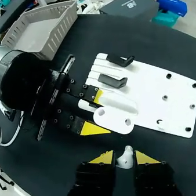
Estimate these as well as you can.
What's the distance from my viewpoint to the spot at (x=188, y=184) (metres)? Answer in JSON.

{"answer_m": 0.199}

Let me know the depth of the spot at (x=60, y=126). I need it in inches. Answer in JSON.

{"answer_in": 6.2}

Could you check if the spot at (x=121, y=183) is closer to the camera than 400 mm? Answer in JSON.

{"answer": true}

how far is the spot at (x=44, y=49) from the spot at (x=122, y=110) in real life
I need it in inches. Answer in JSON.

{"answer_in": 11.6}

